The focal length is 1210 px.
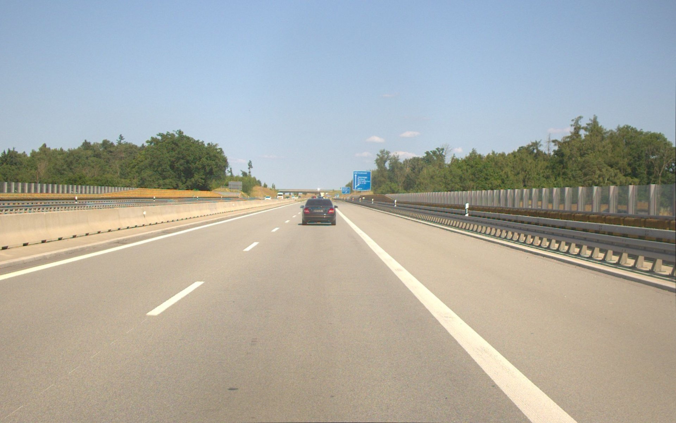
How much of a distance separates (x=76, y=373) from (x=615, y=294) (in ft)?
34.7

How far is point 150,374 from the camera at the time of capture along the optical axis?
34.1ft

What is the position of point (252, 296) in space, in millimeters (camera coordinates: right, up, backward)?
(-1259, -1339, -18181)

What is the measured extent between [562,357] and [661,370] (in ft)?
3.47

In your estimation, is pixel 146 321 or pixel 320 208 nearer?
pixel 146 321

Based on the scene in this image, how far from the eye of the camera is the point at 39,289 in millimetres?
19488

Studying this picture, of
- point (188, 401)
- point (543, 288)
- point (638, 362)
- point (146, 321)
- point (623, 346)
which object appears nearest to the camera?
point (188, 401)

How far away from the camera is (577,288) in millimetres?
19609

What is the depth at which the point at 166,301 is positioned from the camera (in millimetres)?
17194

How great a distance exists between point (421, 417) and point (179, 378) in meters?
2.61

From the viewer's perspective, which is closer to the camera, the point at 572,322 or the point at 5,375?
the point at 5,375

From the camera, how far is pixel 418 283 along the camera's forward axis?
2085 cm

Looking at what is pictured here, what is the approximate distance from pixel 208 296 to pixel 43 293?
270 cm

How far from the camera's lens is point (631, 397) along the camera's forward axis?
30.0 ft

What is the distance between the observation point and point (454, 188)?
78.1 m

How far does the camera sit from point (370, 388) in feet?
31.8

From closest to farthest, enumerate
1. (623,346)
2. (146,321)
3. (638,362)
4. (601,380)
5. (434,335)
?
(601,380) < (638,362) < (623,346) < (434,335) < (146,321)

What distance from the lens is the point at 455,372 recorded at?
10509 mm

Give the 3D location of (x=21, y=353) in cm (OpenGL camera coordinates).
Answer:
(-307, -142, -1179)

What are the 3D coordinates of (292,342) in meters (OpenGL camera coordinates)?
(-0.46, -1.40, -12.56)

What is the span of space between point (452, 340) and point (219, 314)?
148 inches

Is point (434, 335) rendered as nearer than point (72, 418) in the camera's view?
No

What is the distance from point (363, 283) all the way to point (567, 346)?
27.7ft
